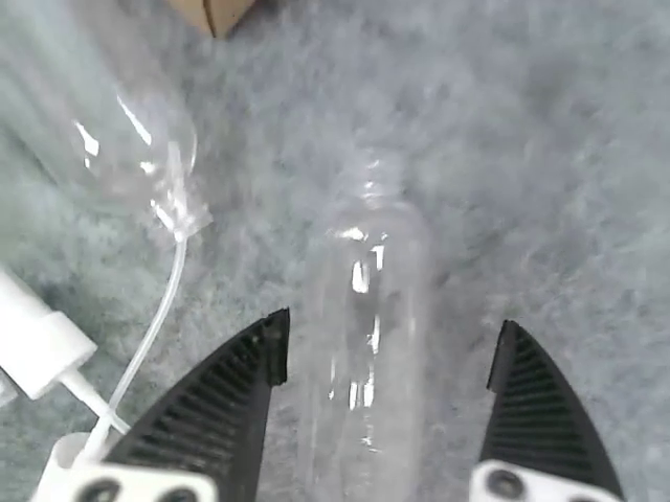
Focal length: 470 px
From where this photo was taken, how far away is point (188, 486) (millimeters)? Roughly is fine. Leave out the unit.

74

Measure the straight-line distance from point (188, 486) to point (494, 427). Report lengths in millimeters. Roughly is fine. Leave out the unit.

56

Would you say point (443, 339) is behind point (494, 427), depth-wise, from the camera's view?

yes

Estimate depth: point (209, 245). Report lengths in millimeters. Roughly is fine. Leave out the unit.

164

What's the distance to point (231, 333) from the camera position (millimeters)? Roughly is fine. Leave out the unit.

169

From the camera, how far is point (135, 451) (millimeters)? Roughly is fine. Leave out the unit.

81

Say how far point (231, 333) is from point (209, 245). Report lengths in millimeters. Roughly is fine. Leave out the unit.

32

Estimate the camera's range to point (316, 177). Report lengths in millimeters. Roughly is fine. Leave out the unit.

167

